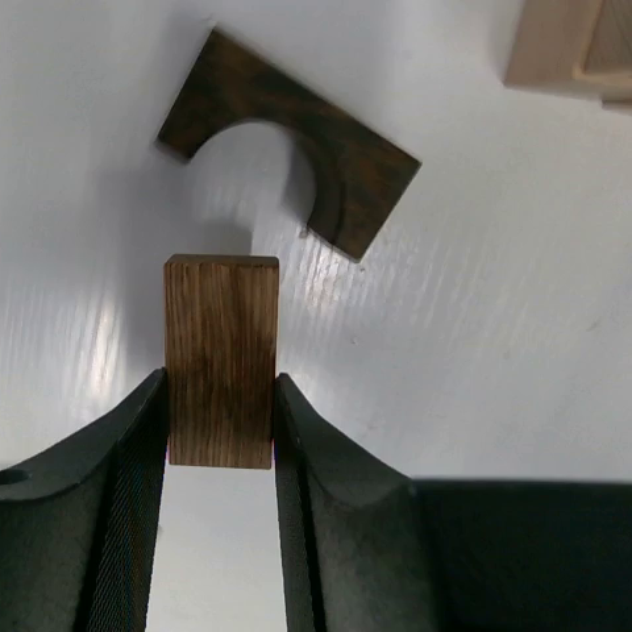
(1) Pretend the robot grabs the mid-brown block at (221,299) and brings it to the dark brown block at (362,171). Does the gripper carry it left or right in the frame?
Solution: right
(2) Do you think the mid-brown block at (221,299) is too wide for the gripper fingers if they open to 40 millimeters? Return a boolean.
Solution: false
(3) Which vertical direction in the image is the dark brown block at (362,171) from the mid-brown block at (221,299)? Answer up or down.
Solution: up
